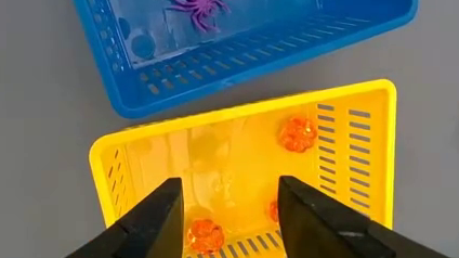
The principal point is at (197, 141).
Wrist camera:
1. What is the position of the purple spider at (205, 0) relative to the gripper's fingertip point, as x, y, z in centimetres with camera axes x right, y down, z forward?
(-0.4, -9.4, 8.3)
